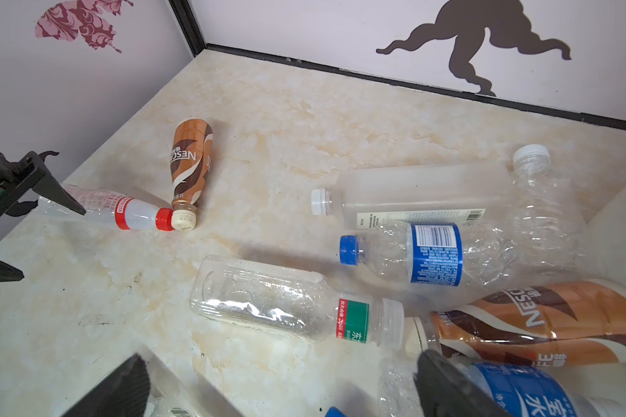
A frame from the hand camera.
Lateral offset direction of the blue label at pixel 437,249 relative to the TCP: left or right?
Right.
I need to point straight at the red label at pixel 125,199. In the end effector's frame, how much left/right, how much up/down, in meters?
Left by 0.219 m, down by 0.082 m.
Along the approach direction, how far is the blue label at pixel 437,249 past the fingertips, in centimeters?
Roughly 15.3 cm.
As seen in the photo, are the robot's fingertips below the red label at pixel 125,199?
Yes.
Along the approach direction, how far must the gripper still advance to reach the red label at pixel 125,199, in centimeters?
Roughly 30.4 cm.
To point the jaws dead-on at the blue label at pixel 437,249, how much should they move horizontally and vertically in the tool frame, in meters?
Right by 0.149 m, down by 0.061 m.
